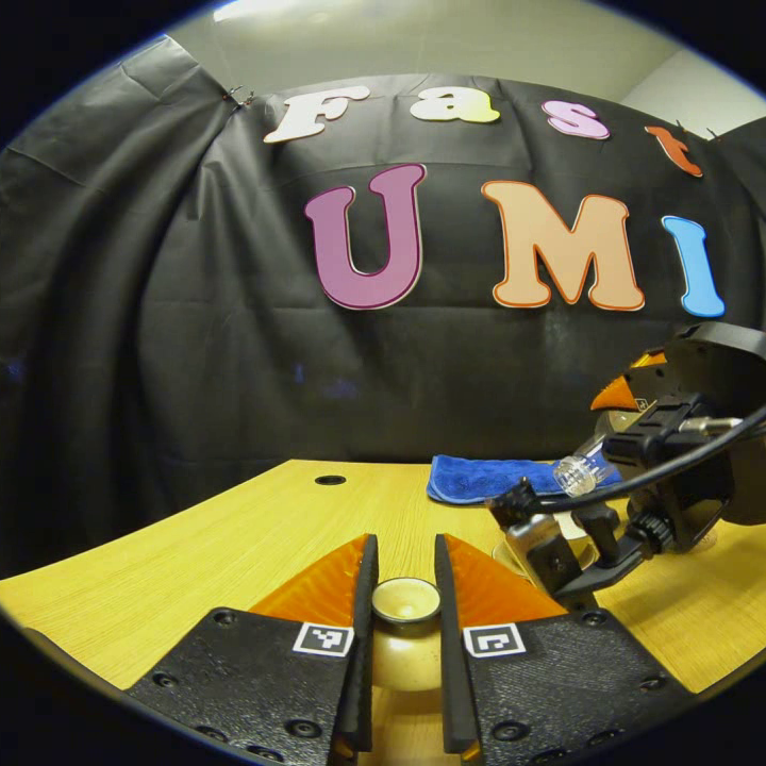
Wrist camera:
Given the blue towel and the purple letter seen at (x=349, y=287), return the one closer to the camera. The blue towel
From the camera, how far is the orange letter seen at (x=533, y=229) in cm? 57.0 cm
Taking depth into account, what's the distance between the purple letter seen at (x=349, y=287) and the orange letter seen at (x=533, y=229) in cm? 38.1 cm
